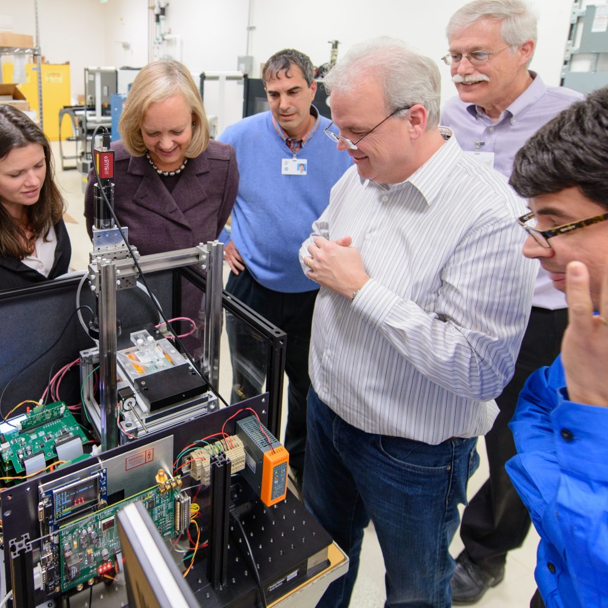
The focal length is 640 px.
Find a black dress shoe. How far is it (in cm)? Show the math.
Position in the image: (471, 580)
Edges: (451, 589), (503, 567)
Size in the image = sqrt((503 - 451)**2 + (589 - 567)**2) = 56 px
True size ~ 16.0 cm
Depth = focal length * true size / size in the image = 640 * 16.0 / 56 = 182.9 cm
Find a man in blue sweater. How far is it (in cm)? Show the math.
Position in the image: (277, 228)
Edges: (288, 48), (295, 480)
Size in the image = sqrt((295 - 288)**2 + (480 - 48)**2) = 432 px
True size ~ 131.0 cm
Depth = focal length * true size / size in the image = 640 * 131.0 / 432 = 194.1 cm
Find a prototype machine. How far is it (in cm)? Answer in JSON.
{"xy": [117, 435], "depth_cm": 123.9}
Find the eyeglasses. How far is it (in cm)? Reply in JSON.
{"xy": [568, 227], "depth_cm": 83.7}
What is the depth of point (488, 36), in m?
1.67
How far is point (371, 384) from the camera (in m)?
1.23
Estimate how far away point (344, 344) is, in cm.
127.0
